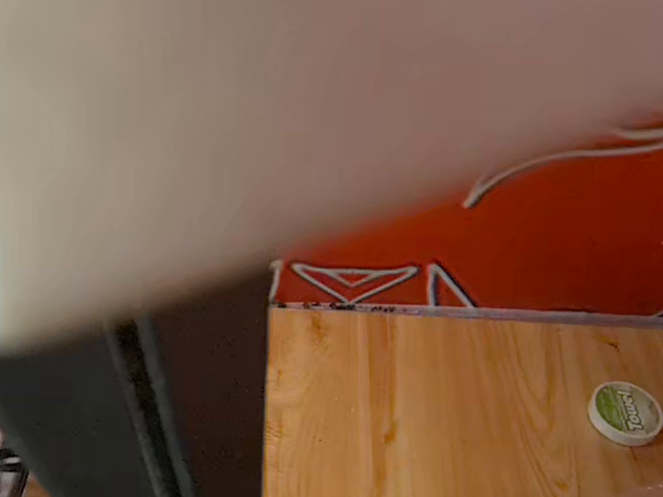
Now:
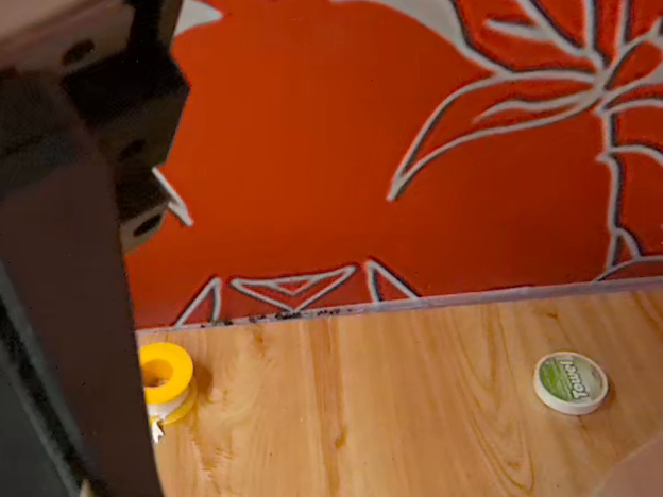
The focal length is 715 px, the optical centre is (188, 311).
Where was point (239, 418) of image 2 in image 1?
[292, 401]
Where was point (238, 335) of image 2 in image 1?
[296, 319]
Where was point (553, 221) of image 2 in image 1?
[624, 251]
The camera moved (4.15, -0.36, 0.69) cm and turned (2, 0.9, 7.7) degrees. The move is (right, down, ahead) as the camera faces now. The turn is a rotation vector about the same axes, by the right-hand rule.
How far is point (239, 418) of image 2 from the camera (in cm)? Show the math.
In image 1: (292, 401)
Lens distortion: small, but non-square pixels can throw off triangulation
Depth ≈ 54.0 cm
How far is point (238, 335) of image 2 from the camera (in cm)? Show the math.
In image 1: (296, 319)
Lens distortion: small
With the camera's turn undone = (296, 319) rotated by (-2, -0.9, -7.7) degrees = (286, 330)
Shift in x = 286 - 238 = 48 px
Pixels from centre = 286 - 188 = 98 px
Depth = (focal length × move right - pixels from centre × move ahead) / shift = (715 × 4.15 - 98 × 0.69) / 48 = (2967.25 - 67.62) / 48 = 2899.63 / 48 = 60.4 cm
